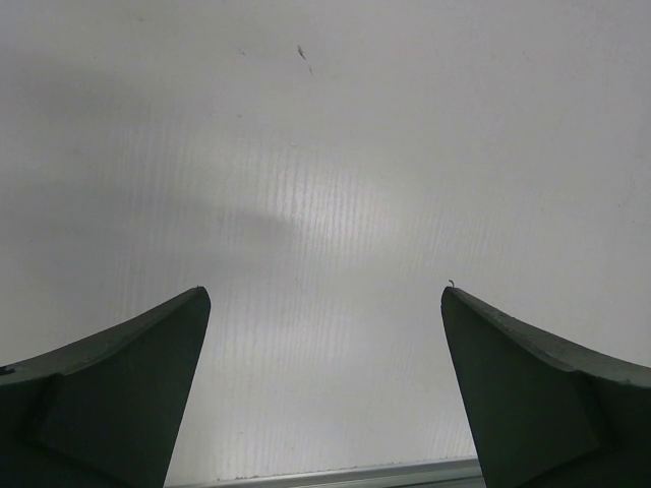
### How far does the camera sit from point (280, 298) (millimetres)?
248 mm.

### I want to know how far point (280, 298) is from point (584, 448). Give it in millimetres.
195 mm.

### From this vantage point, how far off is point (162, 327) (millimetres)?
109 mm.

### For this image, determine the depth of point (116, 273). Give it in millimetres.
216 mm.

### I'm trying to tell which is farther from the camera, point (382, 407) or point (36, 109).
Point (382, 407).

